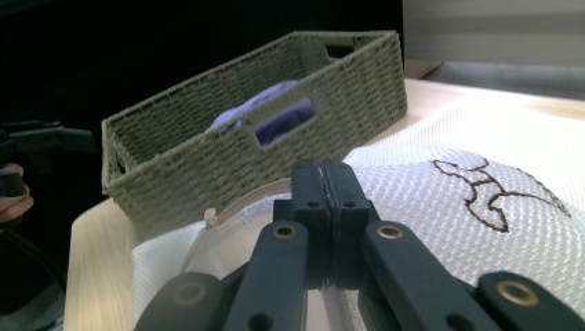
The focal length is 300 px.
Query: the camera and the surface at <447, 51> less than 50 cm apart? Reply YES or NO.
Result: NO
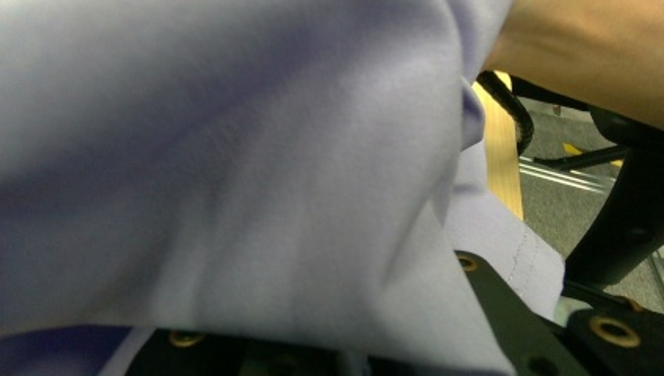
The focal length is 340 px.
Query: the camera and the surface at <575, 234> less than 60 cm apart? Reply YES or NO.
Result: NO
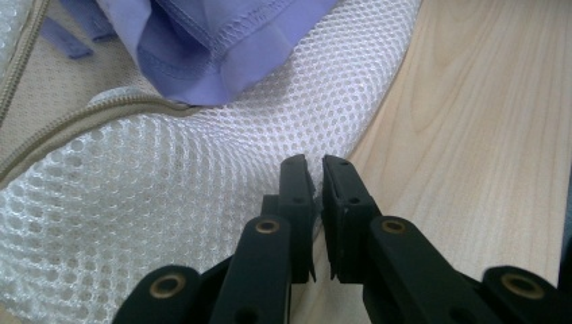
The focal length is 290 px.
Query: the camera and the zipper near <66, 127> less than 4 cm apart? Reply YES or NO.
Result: NO
